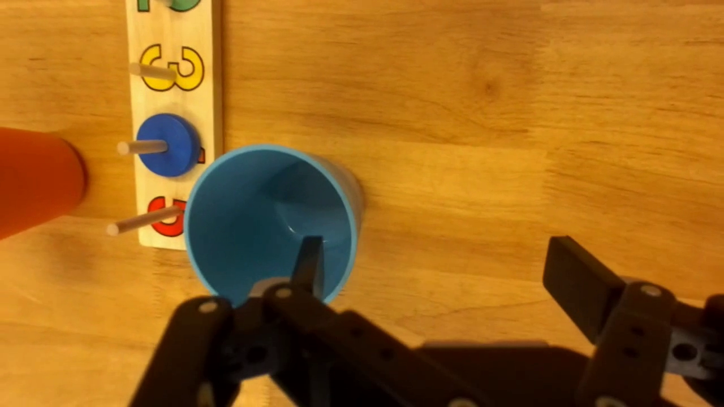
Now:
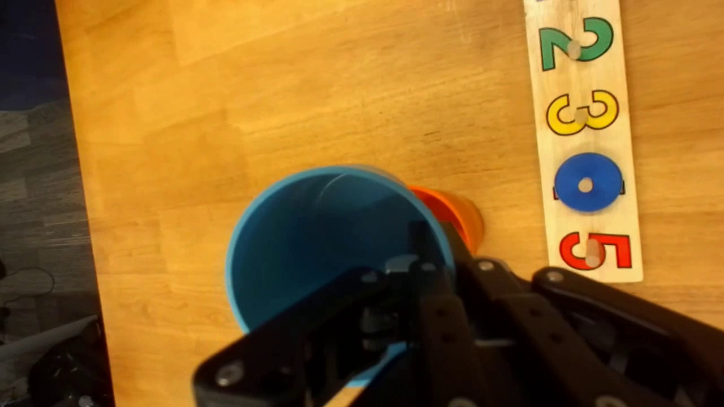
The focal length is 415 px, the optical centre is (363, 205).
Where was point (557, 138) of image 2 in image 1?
[150, 93]
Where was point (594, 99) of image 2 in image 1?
[183, 56]
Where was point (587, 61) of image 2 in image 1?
[179, 12]
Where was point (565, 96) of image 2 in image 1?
[158, 46]
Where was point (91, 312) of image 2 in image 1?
out of view
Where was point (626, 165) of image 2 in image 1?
[207, 133]
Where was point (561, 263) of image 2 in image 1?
[149, 228]
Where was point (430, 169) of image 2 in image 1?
[35, 102]
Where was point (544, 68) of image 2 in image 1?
[139, 8]
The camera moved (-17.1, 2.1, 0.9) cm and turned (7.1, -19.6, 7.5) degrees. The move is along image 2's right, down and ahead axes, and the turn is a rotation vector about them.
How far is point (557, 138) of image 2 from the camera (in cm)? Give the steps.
Same point in image 1: (150, 93)
Lens distortion: small
Corrected for the turn = (150, 93) rotated by (-7.1, 19.6, -7.5) degrees = (302, 172)
Disparity in x = 302 - 557 = -255 px
Pixels from centre = 302 - 363 = -61 px
Depth = (focal length · move right - pixels from centre · move ahead) / disparity = (415 · (-17.1) - (-61) · 0.9) / (-255) = (-7096.5 - (-54.9)) / (-255) = -7041.6 / (-255) = 27.6 cm
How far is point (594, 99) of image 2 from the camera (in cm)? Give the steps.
Same point in image 1: (183, 56)
Lens distortion: small
Corrected for the turn = (183, 56) rotated by (-7.1, 19.6, -7.5) degrees = (326, 135)
Disparity in x = 326 - 594 = -268 px
Pixels from centre = 326 - 363 = -37 px
Depth = (focal length · move right - pixels from centre · move ahead) / disparity = (415 · (-17.1) - (-37) · 0.9) / (-268) = (-7096.5 - (-33.3)) / (-268) = -7063.2 / (-268) = 26.4 cm
